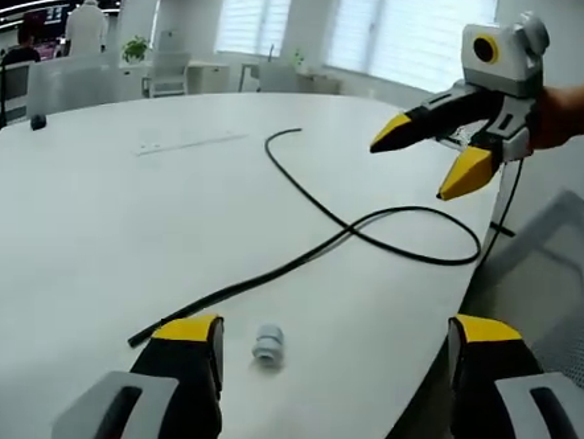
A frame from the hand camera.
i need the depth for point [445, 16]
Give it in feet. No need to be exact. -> 6
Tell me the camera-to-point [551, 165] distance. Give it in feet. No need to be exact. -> 5
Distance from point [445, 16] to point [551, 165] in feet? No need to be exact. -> 5
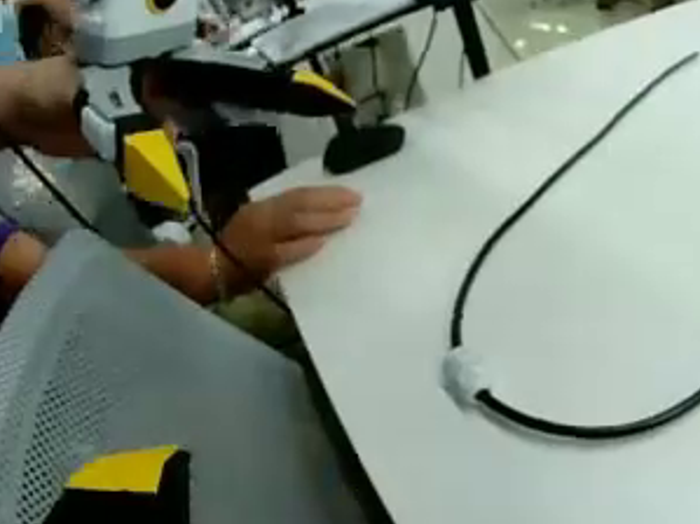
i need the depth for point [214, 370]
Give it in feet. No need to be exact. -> 1
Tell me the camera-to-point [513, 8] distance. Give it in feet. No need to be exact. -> 13
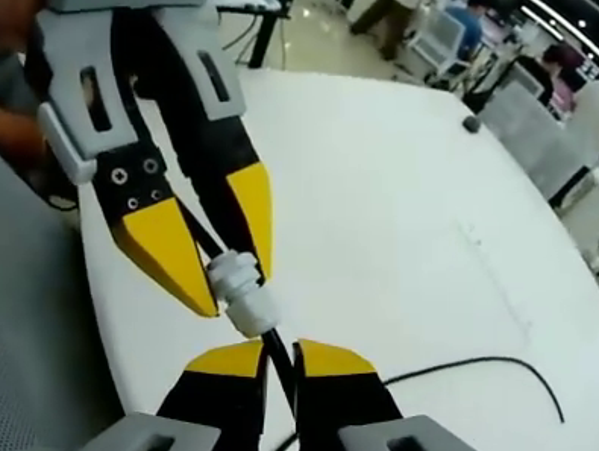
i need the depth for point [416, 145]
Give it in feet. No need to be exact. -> 2
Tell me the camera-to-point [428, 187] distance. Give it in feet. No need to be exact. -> 2
